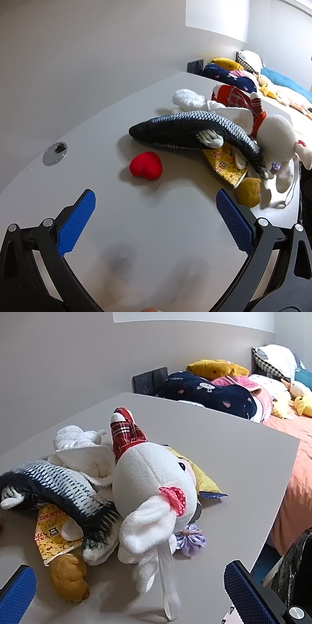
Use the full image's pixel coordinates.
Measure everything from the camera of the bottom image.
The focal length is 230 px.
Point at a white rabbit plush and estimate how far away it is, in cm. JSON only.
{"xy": [152, 481], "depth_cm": 16.8}
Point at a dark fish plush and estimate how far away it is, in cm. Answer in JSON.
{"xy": [58, 488], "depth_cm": 22.2}
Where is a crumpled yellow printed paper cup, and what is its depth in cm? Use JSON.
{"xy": [51, 537], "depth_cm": 23.2}
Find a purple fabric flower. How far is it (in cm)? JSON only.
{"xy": [189, 539], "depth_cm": 22.0}
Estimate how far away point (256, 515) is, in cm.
24.8
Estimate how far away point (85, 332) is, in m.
0.446
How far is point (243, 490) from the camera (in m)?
0.280
